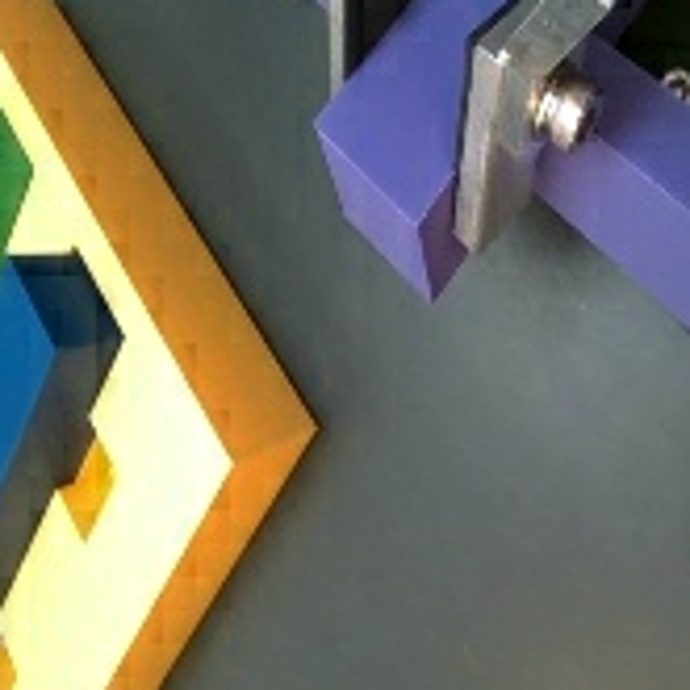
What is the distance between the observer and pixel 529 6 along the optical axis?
0.382 ft

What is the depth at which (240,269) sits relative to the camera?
0.288 metres

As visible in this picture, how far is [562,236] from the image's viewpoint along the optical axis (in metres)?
0.212

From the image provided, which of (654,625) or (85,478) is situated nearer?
(654,625)

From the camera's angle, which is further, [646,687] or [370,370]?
[370,370]

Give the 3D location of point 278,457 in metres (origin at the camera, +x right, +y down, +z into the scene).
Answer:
(-0.025, 0.032, 0.252)

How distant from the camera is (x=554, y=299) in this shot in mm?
216

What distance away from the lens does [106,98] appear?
0.314 m

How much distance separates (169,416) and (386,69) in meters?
0.135

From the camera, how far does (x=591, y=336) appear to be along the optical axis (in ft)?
0.690

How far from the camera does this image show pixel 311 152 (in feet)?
0.865

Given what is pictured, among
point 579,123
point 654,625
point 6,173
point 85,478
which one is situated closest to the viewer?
point 579,123

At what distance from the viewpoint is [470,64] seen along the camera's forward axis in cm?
12.1

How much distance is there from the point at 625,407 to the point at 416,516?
0.084 m

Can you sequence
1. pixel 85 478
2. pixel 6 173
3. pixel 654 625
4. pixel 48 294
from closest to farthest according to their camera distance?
1. pixel 654 625
2. pixel 48 294
3. pixel 6 173
4. pixel 85 478

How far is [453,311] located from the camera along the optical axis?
236 millimetres

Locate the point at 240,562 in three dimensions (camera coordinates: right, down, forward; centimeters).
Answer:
(-4.6, 7.2, 30.2)

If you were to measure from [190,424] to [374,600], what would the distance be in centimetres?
9.1

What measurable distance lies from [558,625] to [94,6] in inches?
11.81

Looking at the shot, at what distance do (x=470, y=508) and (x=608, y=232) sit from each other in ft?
0.368

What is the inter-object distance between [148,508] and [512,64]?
19.0cm

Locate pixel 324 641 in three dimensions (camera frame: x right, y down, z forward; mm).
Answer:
(-8, 92, 280)

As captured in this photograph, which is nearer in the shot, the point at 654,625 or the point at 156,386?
the point at 654,625
